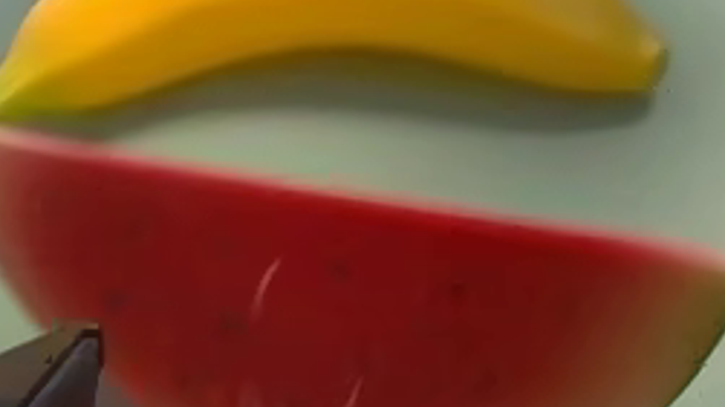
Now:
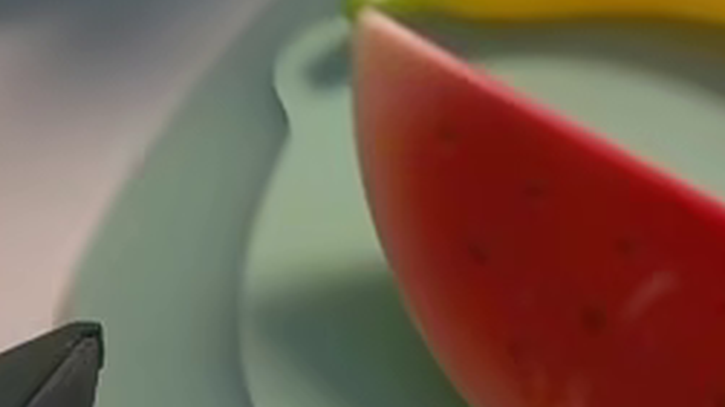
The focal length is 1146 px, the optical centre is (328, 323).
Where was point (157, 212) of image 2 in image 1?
out of view
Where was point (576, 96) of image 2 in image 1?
[203, 148]
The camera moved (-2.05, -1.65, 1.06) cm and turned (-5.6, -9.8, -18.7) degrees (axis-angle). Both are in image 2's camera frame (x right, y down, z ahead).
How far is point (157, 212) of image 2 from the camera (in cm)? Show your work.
Match in image 1: out of view, so can't triangulate
Depth by eye ≈ 24.3 cm
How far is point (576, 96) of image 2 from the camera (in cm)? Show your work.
Match in image 1: (203, 148)
Lens distortion: small
Corrected for the turn = (203, 148) rotated by (5.6, 9.8, 18.7) degrees = (478, 33)
Shift in x = 478 − 576 = -98 px
Pixels from centre = 478 − 328 = 150 px
Depth = (focal length × move right − pixels from centre × move ahead) ÷ shift = (1146 × (-2.05) − 150 × 1.06) ÷ (-98) = (-2349.3 − 159) ÷ (-98) = -2508.3 ÷ (-98) = 25.6 cm
